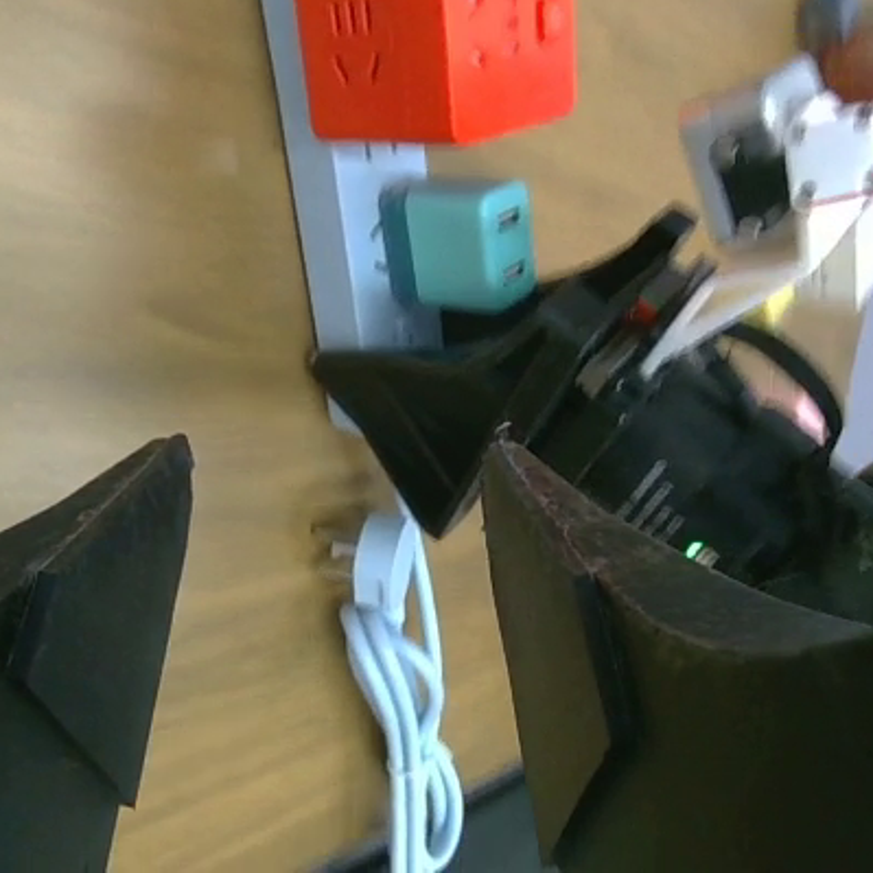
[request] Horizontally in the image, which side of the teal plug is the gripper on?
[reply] Left.
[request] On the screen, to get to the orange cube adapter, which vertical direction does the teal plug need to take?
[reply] Up.
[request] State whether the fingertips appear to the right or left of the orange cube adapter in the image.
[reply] Left.
